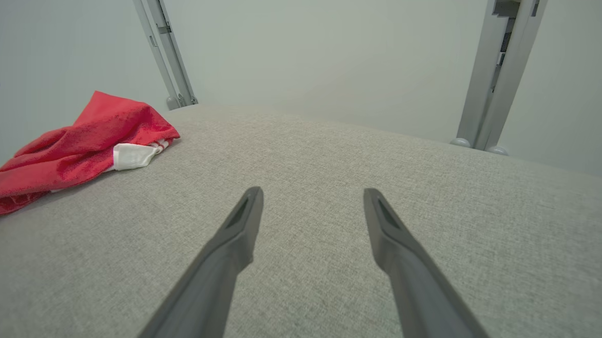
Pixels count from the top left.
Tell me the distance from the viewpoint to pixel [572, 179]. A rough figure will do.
0.20 metres
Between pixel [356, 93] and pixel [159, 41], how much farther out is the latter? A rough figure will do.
0.30 metres
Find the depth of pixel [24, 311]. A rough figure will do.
0.15 metres
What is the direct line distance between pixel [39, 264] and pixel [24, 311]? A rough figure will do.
0.04 metres
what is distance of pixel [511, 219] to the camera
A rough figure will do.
0.17 metres
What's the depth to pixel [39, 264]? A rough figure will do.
0.19 metres
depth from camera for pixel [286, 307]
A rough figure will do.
0.13 metres
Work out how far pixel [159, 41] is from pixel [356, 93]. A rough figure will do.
0.76 metres
